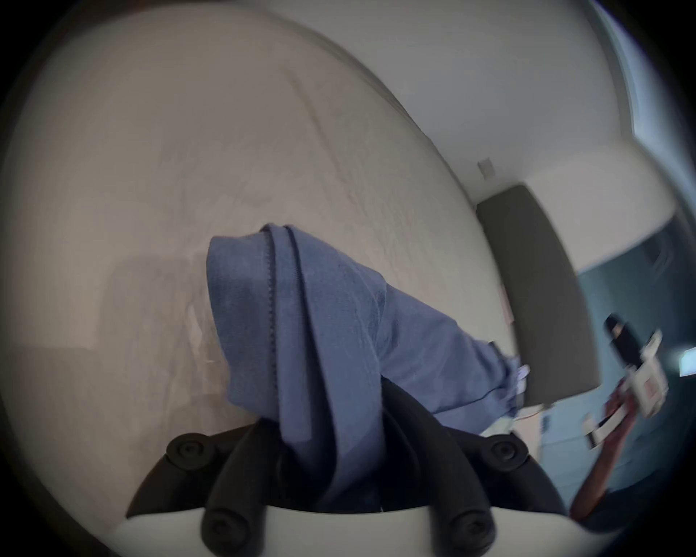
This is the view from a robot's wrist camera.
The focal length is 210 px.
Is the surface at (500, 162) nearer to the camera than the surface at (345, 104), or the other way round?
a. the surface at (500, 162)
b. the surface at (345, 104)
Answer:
b. the surface at (345, 104)
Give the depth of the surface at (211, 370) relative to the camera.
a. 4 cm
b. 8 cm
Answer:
b. 8 cm
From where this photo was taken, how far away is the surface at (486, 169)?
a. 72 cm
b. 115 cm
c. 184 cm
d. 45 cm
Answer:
b. 115 cm
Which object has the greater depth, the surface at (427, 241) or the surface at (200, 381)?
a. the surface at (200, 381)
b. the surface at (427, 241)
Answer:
b. the surface at (427, 241)
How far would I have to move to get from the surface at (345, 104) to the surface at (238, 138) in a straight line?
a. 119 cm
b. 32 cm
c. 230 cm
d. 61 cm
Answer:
b. 32 cm
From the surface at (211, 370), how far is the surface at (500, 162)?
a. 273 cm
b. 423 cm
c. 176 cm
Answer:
c. 176 cm
